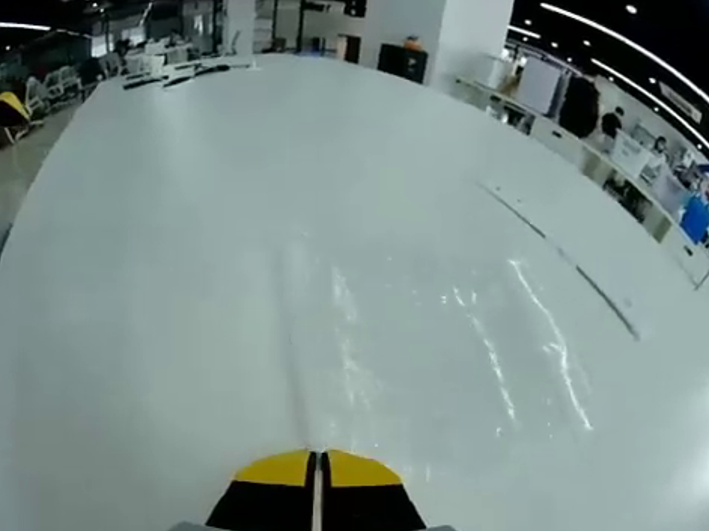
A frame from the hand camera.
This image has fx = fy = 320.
- Estimate how far from the lens the white desk near [133, 301] is.
1. 10.7 centimeters
2. 6.5 centimeters
3. 17.5 centimeters
- 3
- In three-dimensional space, how far apart are the white desk near [133, 301] and point [474, 300]?
1. 25.0 centimeters
2. 48.7 centimeters
- 1
- depth of point [328, 136]
1. 28.7 centimeters
2. 43.8 centimeters
3. 18.9 centimeters
4. 66.6 centimeters
- 2
- Measure how far point [146, 241] and point [328, 136] are from each other.
1. 17.3 centimeters
2. 30.6 centimeters
3. 9.8 centimeters
- 2
- I want the one farther from the camera, point [526, 509] or point [146, 241].
1. point [526, 509]
2. point [146, 241]
- 2
- camera to point [315, 191] distance pls
1. 15.5 centimeters
2. 7.8 centimeters
3. 30.9 centimeters
- 3
- 11 centimeters: is point [124, 211] farther than that from the camera?
1. Yes
2. No
- 1
- How far away does point [300, 103] sit from the point where this was shot?
1. 57.4 centimeters
2. 35.4 centimeters
- 1
